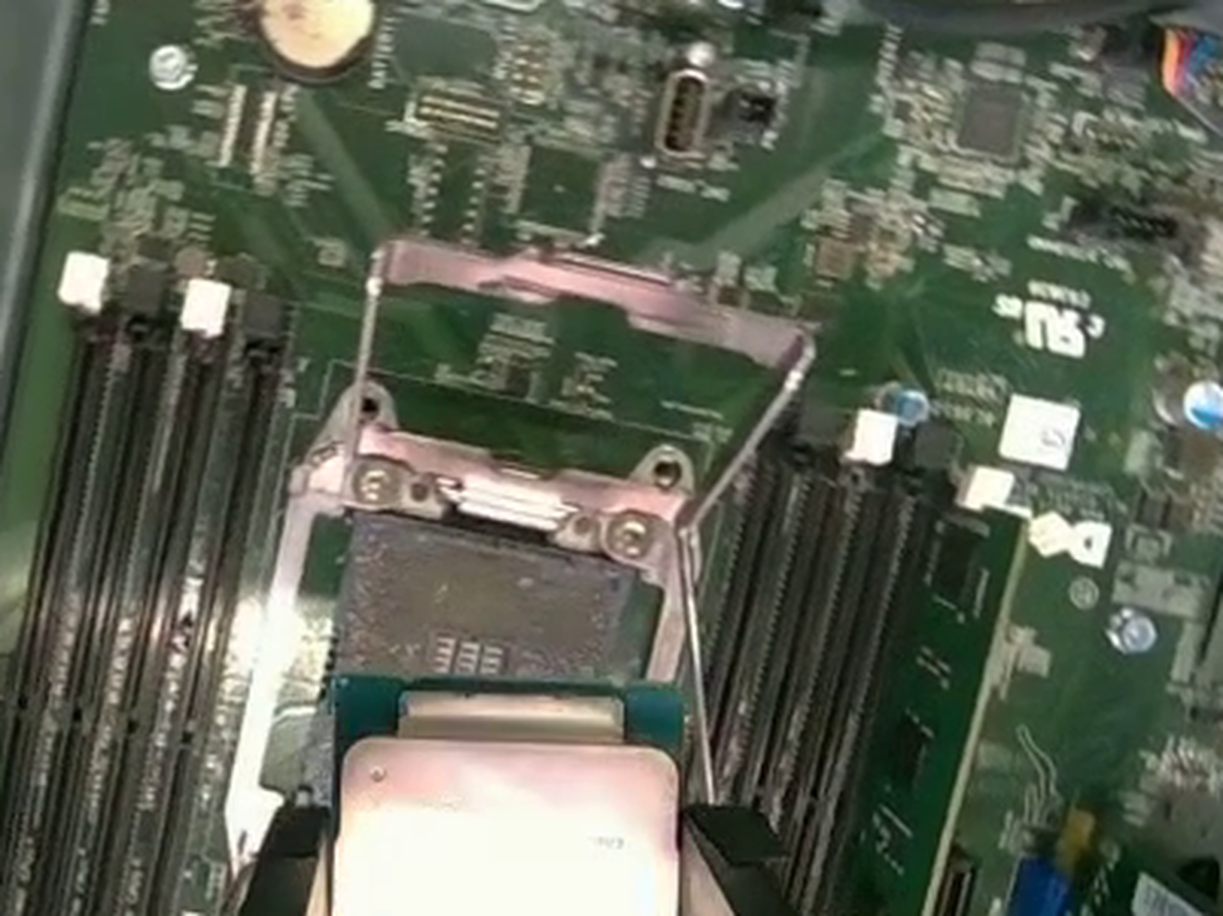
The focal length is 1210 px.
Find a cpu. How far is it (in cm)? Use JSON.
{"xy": [503, 893], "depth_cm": 15.0}
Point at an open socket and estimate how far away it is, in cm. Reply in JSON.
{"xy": [488, 591], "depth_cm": 21.9}
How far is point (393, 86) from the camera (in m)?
0.217
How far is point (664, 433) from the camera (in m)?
0.222
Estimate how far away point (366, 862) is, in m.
0.149
